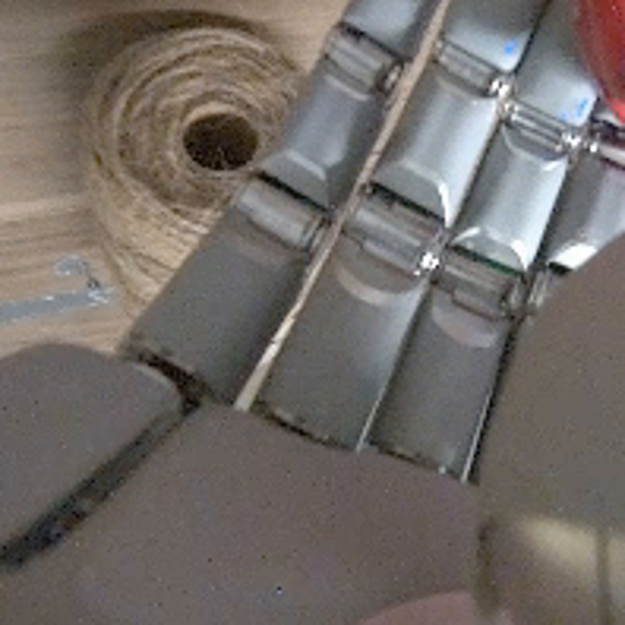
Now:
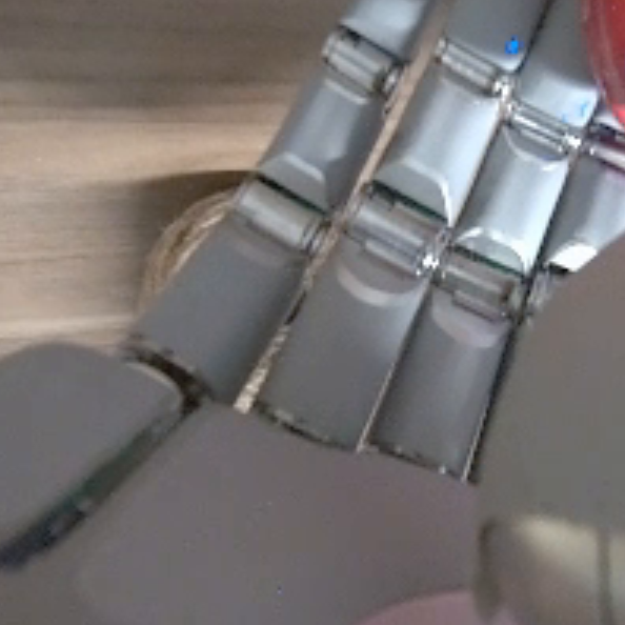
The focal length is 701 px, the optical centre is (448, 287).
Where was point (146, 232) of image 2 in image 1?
[81, 90]
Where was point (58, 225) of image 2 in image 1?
out of view
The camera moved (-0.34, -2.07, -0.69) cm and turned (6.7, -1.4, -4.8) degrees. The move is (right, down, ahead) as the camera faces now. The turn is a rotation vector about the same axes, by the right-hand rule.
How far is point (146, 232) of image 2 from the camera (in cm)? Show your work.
Same point in image 1: (81, 90)
Lens distortion: small, but non-square pixels can throw off triangulation
Estimated depth: about 22.0 cm
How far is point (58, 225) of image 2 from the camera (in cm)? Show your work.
Same point in image 1: out of view, so can't triangulate
Estimated depth: about 20.9 cm
